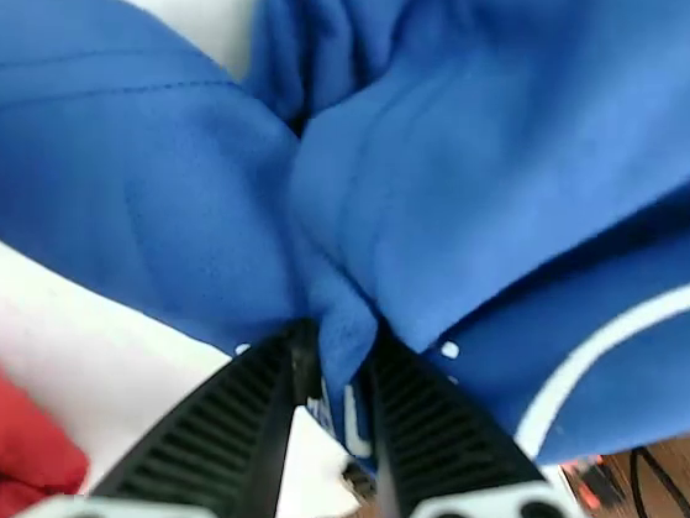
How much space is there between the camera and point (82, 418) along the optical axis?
21.2cm

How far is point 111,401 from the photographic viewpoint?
20.8 centimetres

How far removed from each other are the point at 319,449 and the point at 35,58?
0.198m

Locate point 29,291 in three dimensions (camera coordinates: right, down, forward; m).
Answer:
(-0.092, 0.009, 0.165)

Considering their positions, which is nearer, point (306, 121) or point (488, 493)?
point (488, 493)

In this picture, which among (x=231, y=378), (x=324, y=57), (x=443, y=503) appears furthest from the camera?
(x=324, y=57)

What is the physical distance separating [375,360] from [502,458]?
38 millimetres

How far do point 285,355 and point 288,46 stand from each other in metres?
0.070

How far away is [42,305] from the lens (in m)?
0.170

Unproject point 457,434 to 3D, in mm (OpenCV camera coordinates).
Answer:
(19, 29, 93)

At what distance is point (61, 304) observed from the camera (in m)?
0.171

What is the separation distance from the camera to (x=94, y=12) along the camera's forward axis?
0.117 m

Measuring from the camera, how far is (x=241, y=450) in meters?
0.091

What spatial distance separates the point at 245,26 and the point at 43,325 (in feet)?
0.368

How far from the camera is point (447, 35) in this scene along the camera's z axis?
0.129 metres

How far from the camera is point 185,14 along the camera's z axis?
0.407 feet

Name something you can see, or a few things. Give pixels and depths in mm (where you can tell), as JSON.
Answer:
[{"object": "red cloth", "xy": [9, 456], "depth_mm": 197}, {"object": "blue shirt", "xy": [459, 183]}]

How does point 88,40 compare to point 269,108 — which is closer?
point 88,40
